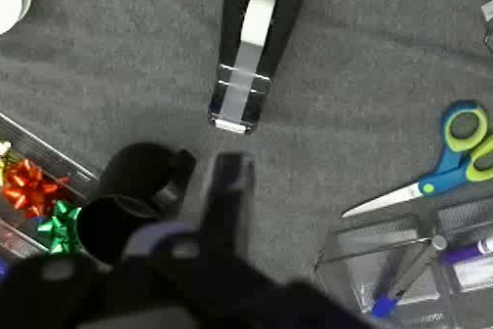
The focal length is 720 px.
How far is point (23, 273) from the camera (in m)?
0.107
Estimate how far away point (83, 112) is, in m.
0.704
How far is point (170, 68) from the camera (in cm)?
67.4
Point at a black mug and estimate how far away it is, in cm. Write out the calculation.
Position in the image: (145, 177)
Edges: (101, 181), (163, 219)
Span in the image = sqrt((163 - 101)**2 + (219 - 181)**2) = 73 px
Physical span ~ 6.5 cm
Distance from the camera = focal length * physical span / span in the image = 720 * 6.5 / 73 = 64.1 cm
